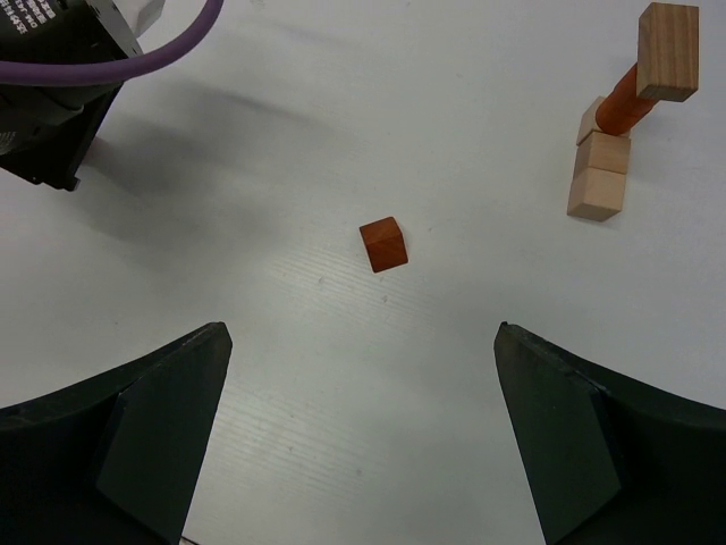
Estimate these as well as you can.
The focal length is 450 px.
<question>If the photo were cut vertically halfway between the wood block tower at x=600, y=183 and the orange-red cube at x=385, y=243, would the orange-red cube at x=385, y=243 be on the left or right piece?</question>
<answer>left</answer>
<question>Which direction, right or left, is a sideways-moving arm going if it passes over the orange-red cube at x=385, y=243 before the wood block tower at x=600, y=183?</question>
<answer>right</answer>
